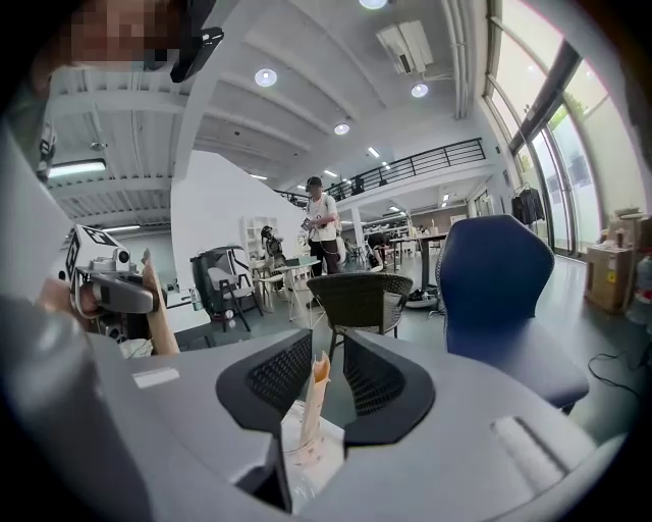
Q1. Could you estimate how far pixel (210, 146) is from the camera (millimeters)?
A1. Depth: 4338mm.

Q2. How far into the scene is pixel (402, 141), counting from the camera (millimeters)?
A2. I'd say 4464mm.

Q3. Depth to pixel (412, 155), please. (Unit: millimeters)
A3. 4449mm or so.

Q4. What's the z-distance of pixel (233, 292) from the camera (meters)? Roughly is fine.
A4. 1.68m from the camera.

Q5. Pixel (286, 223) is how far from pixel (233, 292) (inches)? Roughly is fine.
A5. It's about 130in.

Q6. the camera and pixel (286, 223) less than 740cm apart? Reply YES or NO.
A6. YES.

